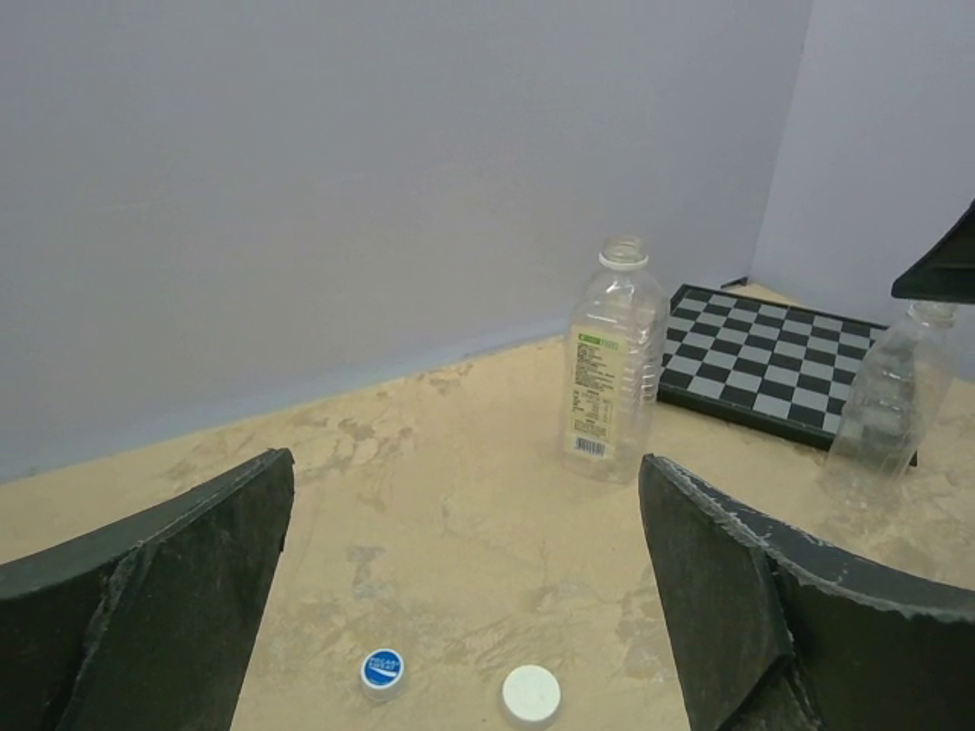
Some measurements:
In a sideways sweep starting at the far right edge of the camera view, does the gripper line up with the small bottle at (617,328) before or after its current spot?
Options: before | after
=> before
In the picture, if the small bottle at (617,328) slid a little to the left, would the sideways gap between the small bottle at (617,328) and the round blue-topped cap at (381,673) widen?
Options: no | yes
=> no
